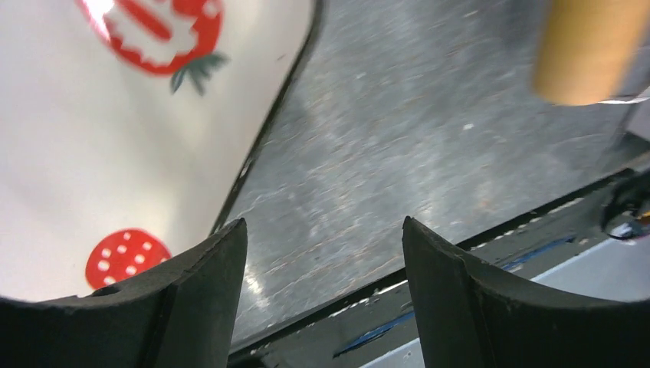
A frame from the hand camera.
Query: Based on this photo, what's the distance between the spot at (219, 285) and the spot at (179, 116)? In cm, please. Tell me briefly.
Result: roughly 8.6 centimetres
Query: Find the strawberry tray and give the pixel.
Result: (93, 153)
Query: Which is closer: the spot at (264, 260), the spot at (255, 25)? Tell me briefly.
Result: Looks like the spot at (255, 25).
